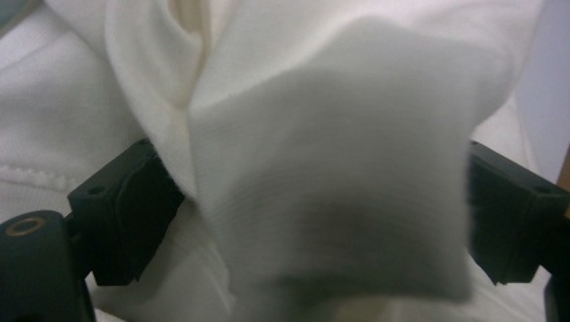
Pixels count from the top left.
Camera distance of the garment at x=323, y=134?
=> It's roughly 7.5 cm from the lens.
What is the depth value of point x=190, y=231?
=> Somewhere near 10.0 cm.
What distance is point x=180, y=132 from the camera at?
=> Roughly 8.8 cm from the viewpoint.
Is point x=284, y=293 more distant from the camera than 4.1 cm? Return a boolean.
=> true
